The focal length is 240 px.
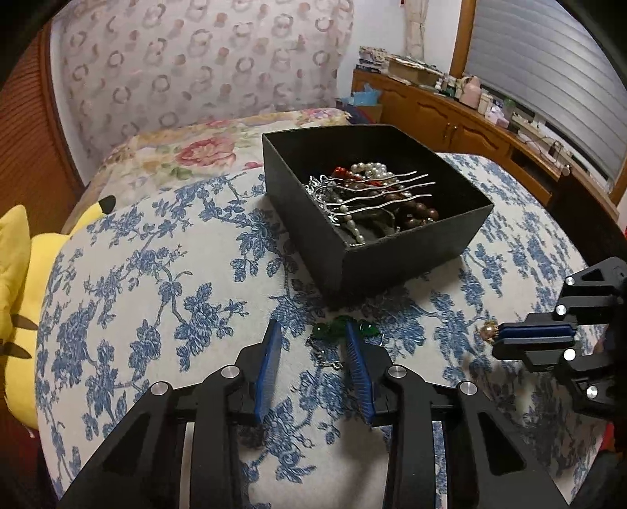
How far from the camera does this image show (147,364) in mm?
108

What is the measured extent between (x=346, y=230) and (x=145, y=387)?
17.1 centimetres

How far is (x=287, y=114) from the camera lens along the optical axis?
1109 millimetres

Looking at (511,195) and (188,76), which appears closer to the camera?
(511,195)

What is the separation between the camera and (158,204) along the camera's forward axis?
190 mm

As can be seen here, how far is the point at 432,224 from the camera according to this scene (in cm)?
10.8

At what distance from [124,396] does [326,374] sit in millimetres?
121

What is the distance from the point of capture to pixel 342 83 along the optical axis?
169.2 cm

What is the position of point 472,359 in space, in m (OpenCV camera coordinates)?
(0.103, 0.060, 0.123)

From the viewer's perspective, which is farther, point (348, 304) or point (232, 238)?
point (232, 238)

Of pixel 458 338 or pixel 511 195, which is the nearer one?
pixel 458 338

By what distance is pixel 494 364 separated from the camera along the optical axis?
11.9cm

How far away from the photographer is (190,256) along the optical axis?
15.7 cm

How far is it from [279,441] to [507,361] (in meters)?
0.157

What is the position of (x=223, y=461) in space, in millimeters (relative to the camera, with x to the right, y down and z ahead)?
(-21, 46, 40)

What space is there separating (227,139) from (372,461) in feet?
3.690

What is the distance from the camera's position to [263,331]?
0.425ft

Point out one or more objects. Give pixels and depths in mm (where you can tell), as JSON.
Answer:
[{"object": "floral pillow", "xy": [188, 153], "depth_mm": 832}, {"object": "black open box", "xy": [412, 250], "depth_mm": 120}, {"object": "patterned headboard", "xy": [195, 66]}, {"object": "thin chain", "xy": [333, 329]}, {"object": "wooden cabinet", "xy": [450, 117], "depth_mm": 1079}, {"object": "yellow plush toy", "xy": [15, 297]}]
